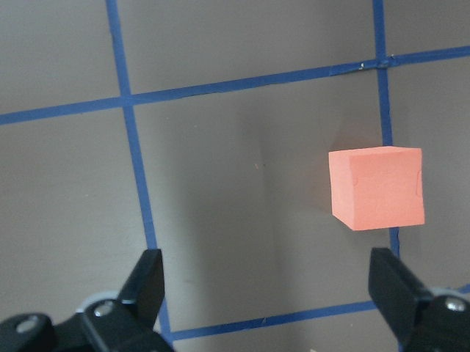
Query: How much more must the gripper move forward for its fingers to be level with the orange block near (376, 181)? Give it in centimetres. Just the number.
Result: 13
